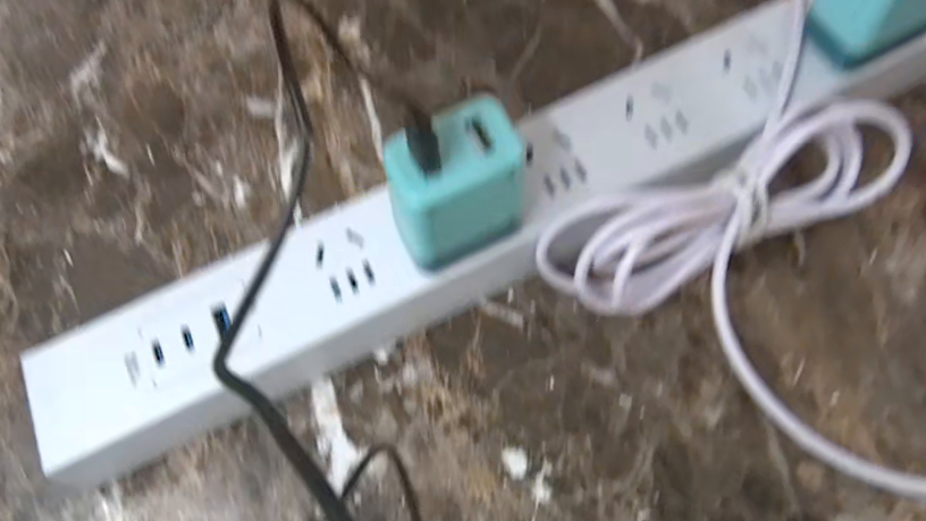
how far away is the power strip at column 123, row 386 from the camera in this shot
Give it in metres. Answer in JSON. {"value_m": 0.260}
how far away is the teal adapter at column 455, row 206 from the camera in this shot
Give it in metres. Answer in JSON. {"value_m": 0.231}
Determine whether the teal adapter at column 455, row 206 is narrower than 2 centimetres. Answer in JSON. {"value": false}
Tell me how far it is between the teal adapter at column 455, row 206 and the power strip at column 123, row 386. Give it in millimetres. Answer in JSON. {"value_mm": 128}
